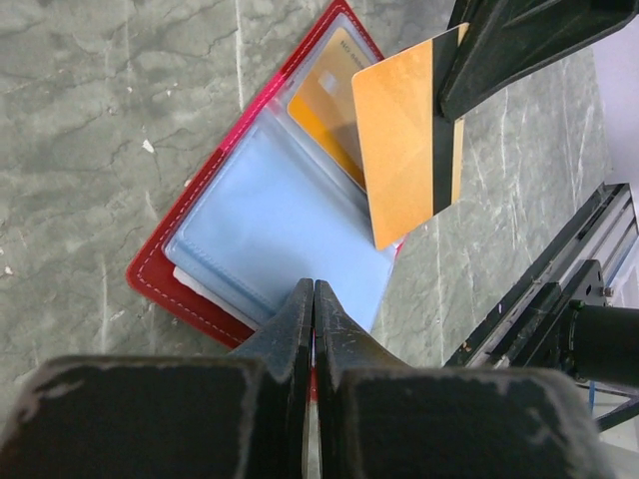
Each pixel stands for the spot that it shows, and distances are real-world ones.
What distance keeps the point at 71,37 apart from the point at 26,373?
0.099 m

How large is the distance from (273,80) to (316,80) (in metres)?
0.018

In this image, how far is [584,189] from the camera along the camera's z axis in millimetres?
403

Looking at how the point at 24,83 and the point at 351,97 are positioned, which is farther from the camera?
the point at 351,97

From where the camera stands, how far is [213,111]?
145mm

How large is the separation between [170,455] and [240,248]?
0.348 ft

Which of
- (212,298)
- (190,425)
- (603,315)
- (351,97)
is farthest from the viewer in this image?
(603,315)

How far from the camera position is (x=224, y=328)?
0.137m

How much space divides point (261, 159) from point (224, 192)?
2.1cm

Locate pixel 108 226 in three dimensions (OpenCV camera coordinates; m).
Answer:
(-0.066, -0.005, 0.122)

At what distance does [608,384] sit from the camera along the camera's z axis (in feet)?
0.993

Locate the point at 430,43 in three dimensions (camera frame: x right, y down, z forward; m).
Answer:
(0.040, -0.070, 0.137)

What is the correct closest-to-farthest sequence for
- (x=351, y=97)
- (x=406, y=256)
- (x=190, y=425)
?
1. (x=190, y=425)
2. (x=351, y=97)
3. (x=406, y=256)

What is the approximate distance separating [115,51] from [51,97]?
0.084ft

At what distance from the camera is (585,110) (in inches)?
16.38

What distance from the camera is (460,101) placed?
0.151 metres

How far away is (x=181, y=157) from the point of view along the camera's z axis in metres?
0.137

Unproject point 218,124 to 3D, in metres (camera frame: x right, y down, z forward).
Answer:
(-0.038, -0.044, 0.147)

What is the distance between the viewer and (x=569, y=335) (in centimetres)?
31.4

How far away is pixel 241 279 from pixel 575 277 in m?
0.354

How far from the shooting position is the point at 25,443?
35mm

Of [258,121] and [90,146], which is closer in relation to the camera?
[90,146]

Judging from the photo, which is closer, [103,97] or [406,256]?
[103,97]
